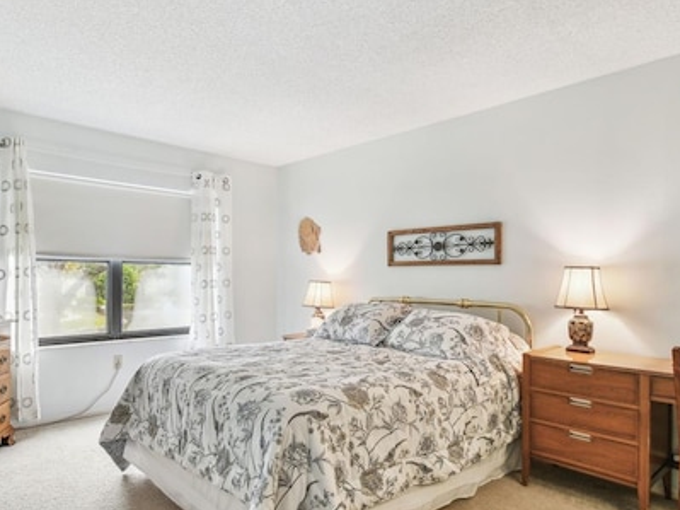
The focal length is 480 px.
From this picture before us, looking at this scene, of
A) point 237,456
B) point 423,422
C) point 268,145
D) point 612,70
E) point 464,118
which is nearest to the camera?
point 237,456

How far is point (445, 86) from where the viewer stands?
3370mm

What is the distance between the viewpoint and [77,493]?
2.64m

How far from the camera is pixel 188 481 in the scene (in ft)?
7.85

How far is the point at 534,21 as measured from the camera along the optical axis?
2.57 metres

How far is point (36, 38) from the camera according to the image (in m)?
2.60

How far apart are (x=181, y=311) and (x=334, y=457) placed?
330 cm

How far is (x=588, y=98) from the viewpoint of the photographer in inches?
130

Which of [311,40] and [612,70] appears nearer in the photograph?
[311,40]

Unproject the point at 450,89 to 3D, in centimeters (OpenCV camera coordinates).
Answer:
(76, -114, 343)

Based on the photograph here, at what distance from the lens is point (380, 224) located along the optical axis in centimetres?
454

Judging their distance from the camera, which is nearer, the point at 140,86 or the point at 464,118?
the point at 140,86

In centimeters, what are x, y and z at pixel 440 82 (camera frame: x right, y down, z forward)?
(66, -115, 331)

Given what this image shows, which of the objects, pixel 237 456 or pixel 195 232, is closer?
pixel 237 456

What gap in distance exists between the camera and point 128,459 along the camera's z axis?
289 cm

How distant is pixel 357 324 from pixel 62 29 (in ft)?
8.71

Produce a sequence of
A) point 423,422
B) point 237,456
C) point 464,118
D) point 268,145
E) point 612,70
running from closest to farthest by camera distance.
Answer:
1. point 237,456
2. point 423,422
3. point 612,70
4. point 464,118
5. point 268,145

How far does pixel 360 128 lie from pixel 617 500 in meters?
3.26

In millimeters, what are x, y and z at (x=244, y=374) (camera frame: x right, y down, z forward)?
(-500, 622, 2421)

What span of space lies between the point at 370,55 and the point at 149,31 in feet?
4.09

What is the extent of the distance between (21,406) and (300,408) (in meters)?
2.87

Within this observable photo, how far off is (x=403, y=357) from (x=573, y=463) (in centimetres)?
110

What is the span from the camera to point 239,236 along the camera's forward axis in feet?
17.3
